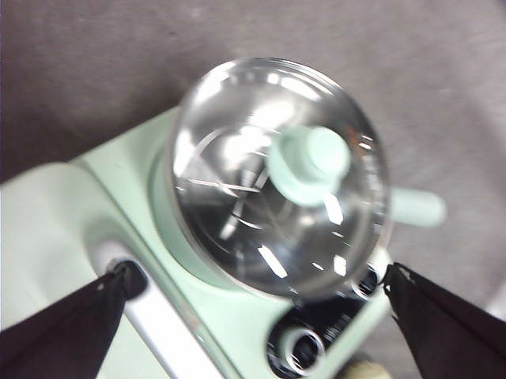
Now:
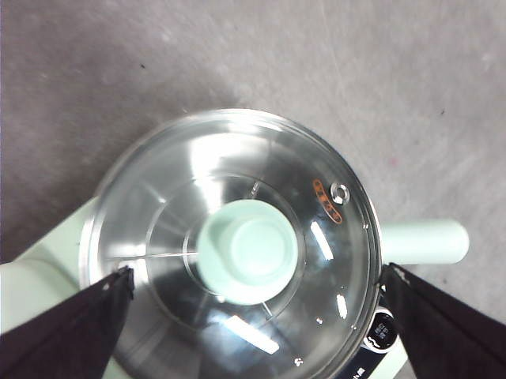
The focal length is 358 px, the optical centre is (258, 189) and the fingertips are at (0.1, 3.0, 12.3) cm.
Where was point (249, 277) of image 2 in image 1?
[324, 170]
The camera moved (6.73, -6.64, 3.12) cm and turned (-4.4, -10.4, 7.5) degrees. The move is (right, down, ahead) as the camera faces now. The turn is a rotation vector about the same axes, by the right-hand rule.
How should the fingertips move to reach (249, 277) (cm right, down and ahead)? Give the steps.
In image 1: (324, 170)
Lens distortion: small
Corrected for the turn = (324, 170) rotated by (4.4, 10.4, -7.5) degrees = (390, 127)
Shift in y = 127 − 277 = -150 px
Pixels from centre = 127 − 189 = -62 px
Depth = (focal length × move down − pixels from centre × move ahead) ÷ shift = (358 × (-6.64) − (-62) × 3.12) ÷ (-150) = (-2377.12 − (-193.44)) ÷ (-150) = -2183.68 ÷ (-150) = 14.6 cm
Right of the camera = (x − centre x) × depth ÷ focal length = (249 − 258) × 14.6 ÷ 358 = -0.4 cm
Down from the camera = (y − centre y) × depth ÷ focal length = (277 − 189) × 14.6 ÷ 358 = 3.6 cm
From the fingertips = (right, down, depth) − fingertips = (-0.4, 3.6, 14.6) − (0.1, 3.0, 12.3) = (-0.5, 0.6, 2.3) cm
Is that point where the fingertips would close? no
